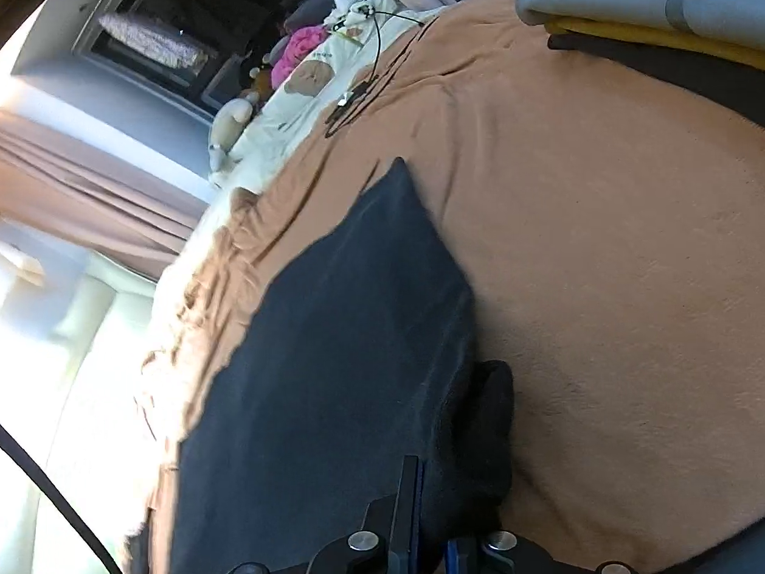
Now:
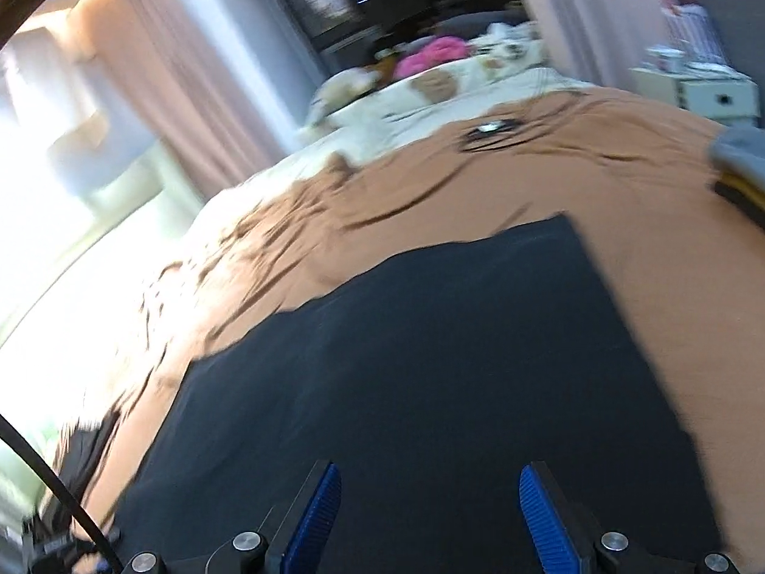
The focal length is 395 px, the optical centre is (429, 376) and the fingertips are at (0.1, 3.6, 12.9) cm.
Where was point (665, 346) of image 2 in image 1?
[501, 268]
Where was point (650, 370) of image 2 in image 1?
[475, 308]
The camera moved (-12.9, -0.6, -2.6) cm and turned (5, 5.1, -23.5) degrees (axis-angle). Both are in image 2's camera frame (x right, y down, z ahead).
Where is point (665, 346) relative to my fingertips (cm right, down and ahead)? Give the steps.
Match in image 1: (501, 268)
Lens distortion: too large to triangulate
Depth ≈ 23.1 cm
Right of the camera ≈ 15.9 cm
Down from the camera ≈ -2.0 cm
From the fingertips = (right, down, depth) − fingertips = (15.9, -2.0, 23.1) − (0.1, 3.6, 12.9) = (15.8, -5.6, 10.2) cm
If I closed now, would that point be between the fingertips? no
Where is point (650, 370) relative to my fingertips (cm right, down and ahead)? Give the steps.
Match in image 1: (475, 308)
Lens distortion: too large to triangulate
Depth ≈ 22.4 cm
Right of the camera ≈ 14.2 cm
Down from the camera ≈ -0.4 cm
From the fingertips = (right, down, depth) − fingertips = (14.2, -0.4, 22.4) − (0.1, 3.6, 12.9) = (14.1, -4.0, 9.5) cm
If I closed now, would that point be between the fingertips? no
